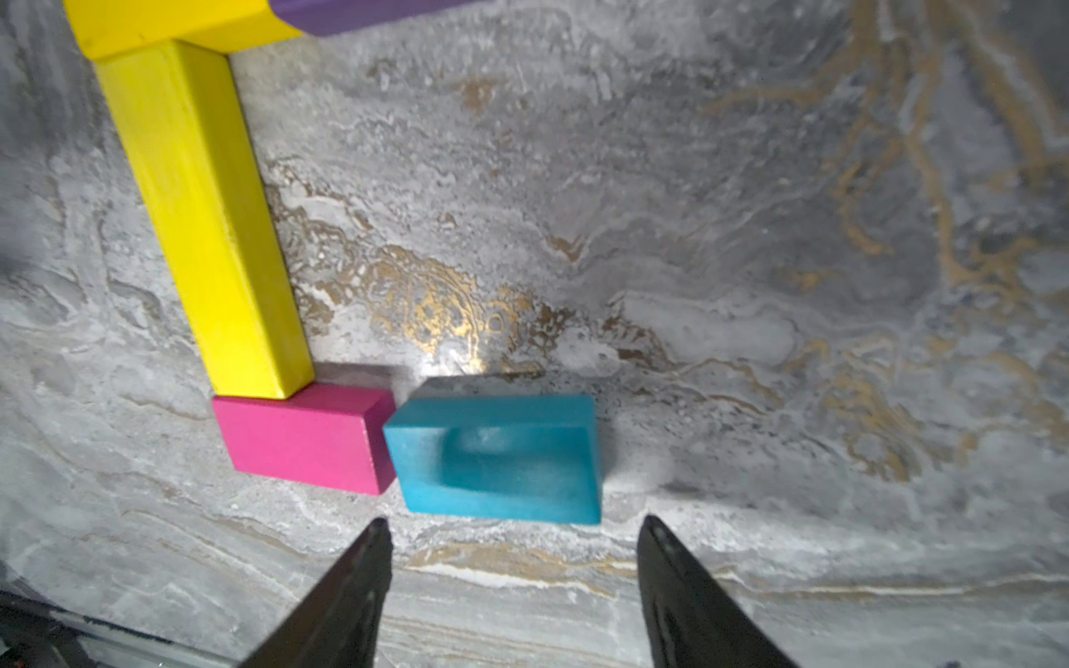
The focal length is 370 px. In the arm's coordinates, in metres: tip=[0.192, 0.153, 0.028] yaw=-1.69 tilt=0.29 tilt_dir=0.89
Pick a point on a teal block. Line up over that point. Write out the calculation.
Teal block: at (497, 457)
Spot straight below the gripper: (527, 515)
Offset right in the picture ≈ -0.008 m
Offset up in the picture ≈ 0.016 m
Picture right, in the arm's axes = (cos(yaw), sin(yaw)) = (cos(-1.69), sin(-1.69)) = (-0.119, -0.993)
Picture up, in the arm's axes = (-sin(yaw), cos(yaw)) = (0.993, -0.119)
Move = offset right × picture right + offset up × picture up = -0.008 × (-0.119, -0.993) + 0.016 × (0.993, -0.119) = (0.017, 0.006) m
New position = tip + move = (0.192, 0.153) + (0.017, 0.006) = (0.209, 0.159) m
Distance to move = √(0.017² + 0.006²) = 0.018 m
Lined up already (within 0.02 m)? 0.018 < 0.02, so yes
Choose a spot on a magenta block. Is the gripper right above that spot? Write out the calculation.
Magenta block: at (301, 436)
Spot straight below the gripper: (527, 515)
Offset right in the picture ≈ -0.075 m
Offset up in the picture ≈ 0.008 m
Picture right, in the arm's axes = (cos(yaw), sin(yaw)) = (cos(-1.69), sin(-1.69)) = (-0.119, -0.993)
Picture up, in the arm's axes = (-sin(yaw), cos(yaw)) = (0.993, -0.119)
Move = offset right × picture right + offset up × picture up = -0.075 × (-0.119, -0.993) + 0.008 × (0.993, -0.119) = (0.017, 0.074) m
New position = tip + move = (0.192, 0.153) + (0.017, 0.074) = (0.209, 0.227) m
Distance to move = √(0.017² + 0.074²) = 0.076 m
Lined up (within 0.02 m)? 0.076 ≥ 0.02, so no
